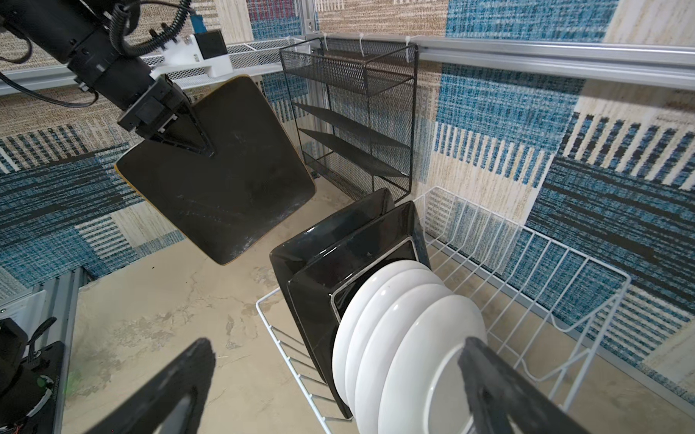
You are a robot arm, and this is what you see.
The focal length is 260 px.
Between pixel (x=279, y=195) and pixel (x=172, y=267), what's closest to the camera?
Pixel (x=279, y=195).
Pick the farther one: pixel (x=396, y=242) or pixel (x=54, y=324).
Pixel (x=54, y=324).
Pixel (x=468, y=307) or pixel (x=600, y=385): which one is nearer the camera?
Pixel (x=468, y=307).
